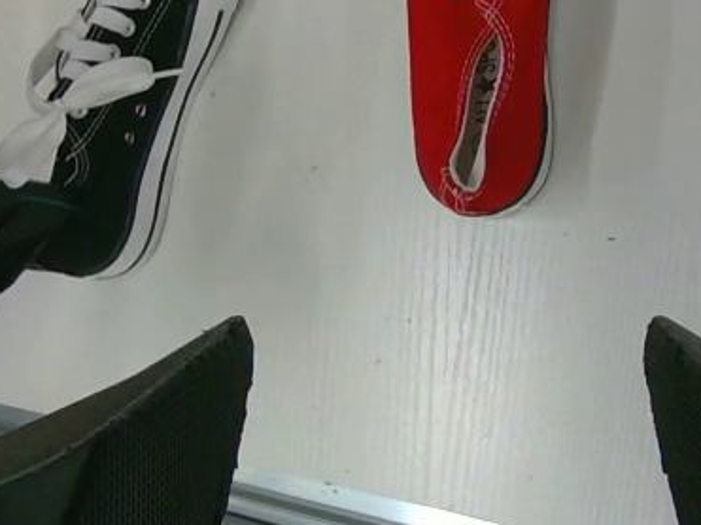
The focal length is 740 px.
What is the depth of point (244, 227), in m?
0.417
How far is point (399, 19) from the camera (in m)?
0.386
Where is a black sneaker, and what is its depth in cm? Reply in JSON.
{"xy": [127, 67], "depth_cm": 39.9}
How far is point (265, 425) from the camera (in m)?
0.407
